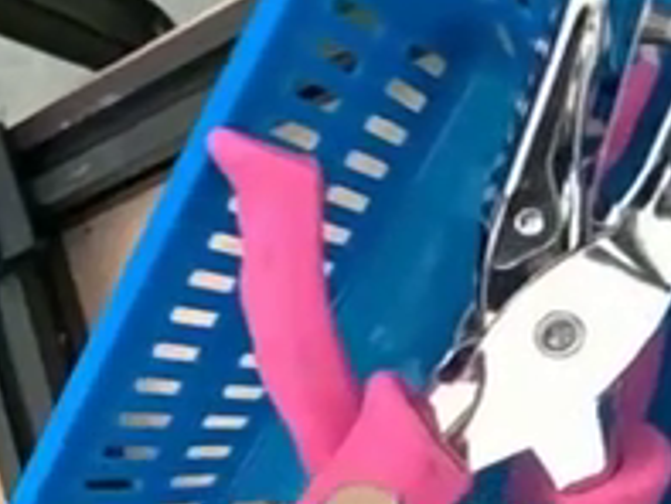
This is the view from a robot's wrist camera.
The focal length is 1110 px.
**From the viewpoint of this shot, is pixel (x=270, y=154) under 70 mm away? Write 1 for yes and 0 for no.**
0

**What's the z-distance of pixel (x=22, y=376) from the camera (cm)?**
22.0 cm

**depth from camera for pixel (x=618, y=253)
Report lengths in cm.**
13.8 cm

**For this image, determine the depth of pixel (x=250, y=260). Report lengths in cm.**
15.6 cm

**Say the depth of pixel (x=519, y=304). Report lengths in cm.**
13.8 cm

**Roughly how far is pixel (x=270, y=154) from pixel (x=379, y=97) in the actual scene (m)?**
0.039 m

